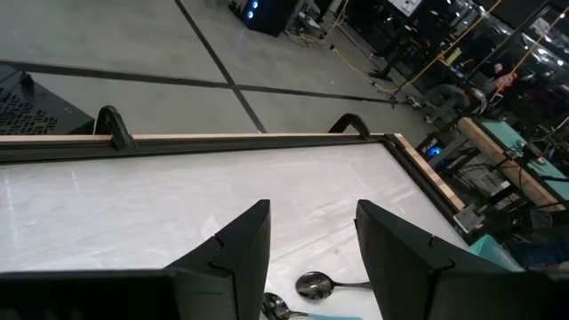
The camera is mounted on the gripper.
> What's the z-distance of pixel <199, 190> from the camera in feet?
Depth: 1.3 feet.
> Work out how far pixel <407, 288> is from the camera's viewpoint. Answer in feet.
Roughly 0.2 feet.
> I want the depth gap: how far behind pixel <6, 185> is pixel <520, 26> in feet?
Looks like 10.8 feet.
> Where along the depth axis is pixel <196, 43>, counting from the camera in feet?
Close to 8.2 feet.
